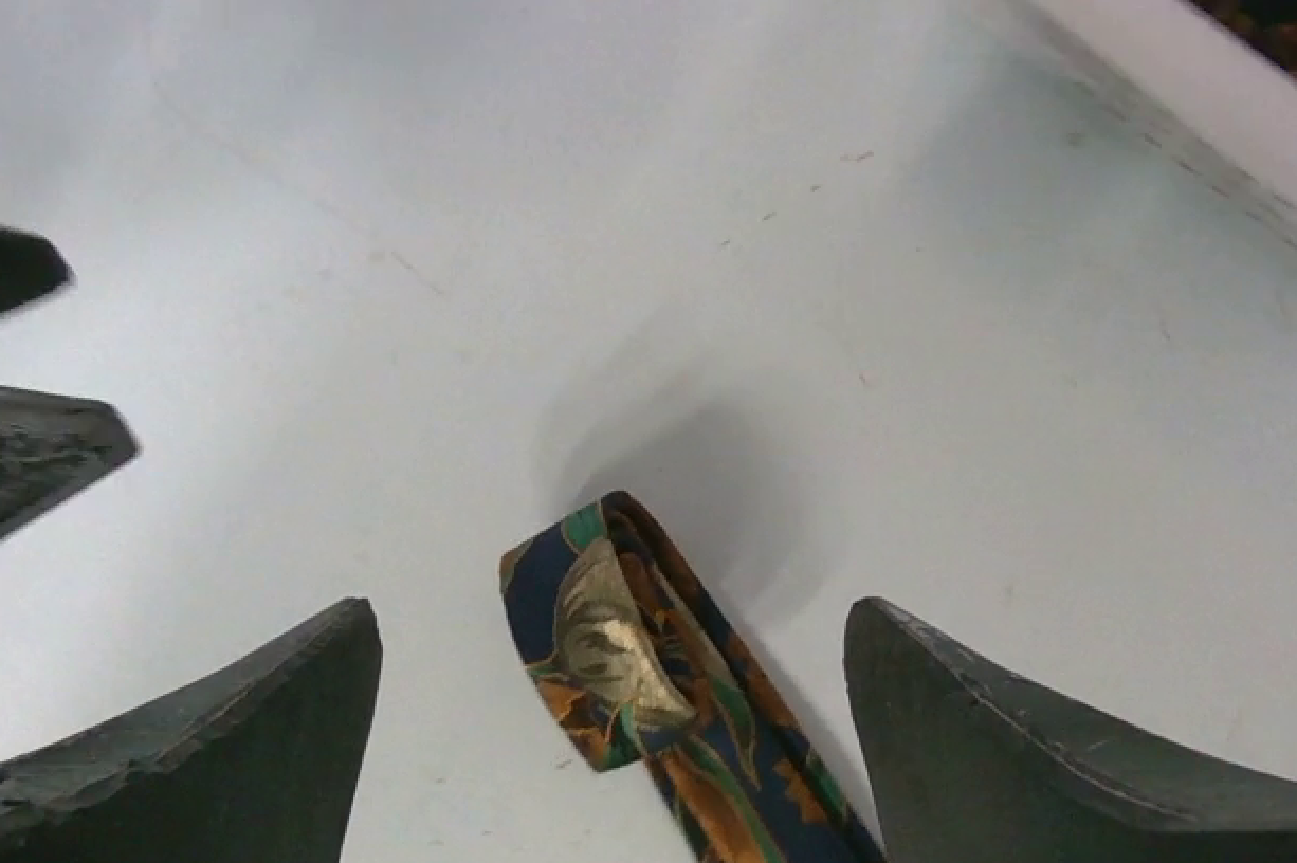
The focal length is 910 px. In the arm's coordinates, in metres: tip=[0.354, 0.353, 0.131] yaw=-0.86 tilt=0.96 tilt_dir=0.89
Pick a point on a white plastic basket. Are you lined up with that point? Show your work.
White plastic basket: pixel (1211, 102)
Spot straight below the gripper: (717, 586)
Gap right in the image ~ 0.099 m
Gap up in the image ~ 0.085 m
Image right, in the arm's axes = (cos(yaw), sin(yaw)) = (cos(-0.86), sin(-0.86)) = (0.652, -0.758)
Image up, in the arm's axes = (-sin(yaw), cos(yaw)) = (0.758, 0.652)
Move = gap right * image right + gap up * image up = 0.099 * (0.652, -0.758) + 0.085 * (0.758, 0.652) = (0.129, -0.020) m
Goal = tip + move = (0.354, 0.353) + (0.129, -0.020) = (0.483, 0.333) m
Distance to move = sqrt(0.129**2 + (-0.020)**2) = 0.131 m
Lined up (within 0.02 m)? 0.131 >= 0.02, so no
